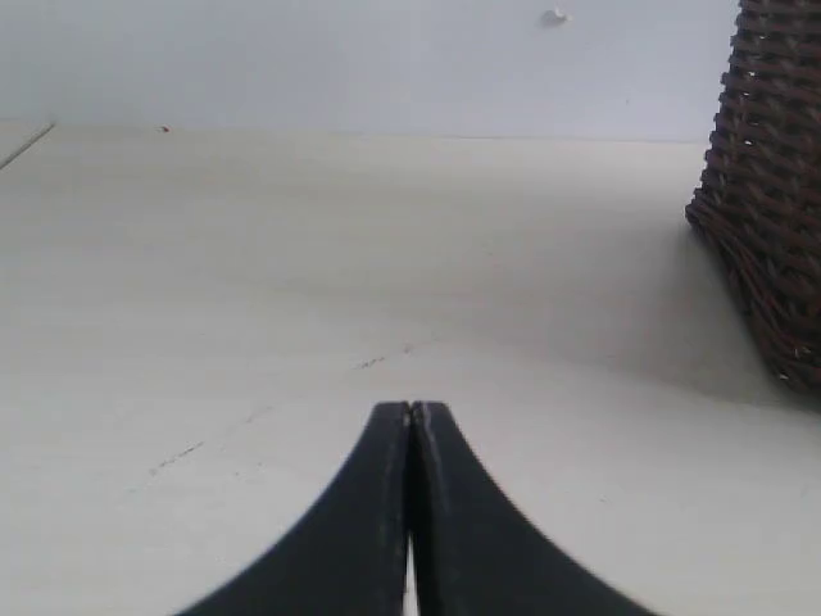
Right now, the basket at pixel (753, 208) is 401 millimeters from the gripper tips.
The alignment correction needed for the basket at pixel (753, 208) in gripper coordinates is 234 millimeters to the right and 36 millimeters down.
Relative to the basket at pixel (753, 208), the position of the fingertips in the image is lower.
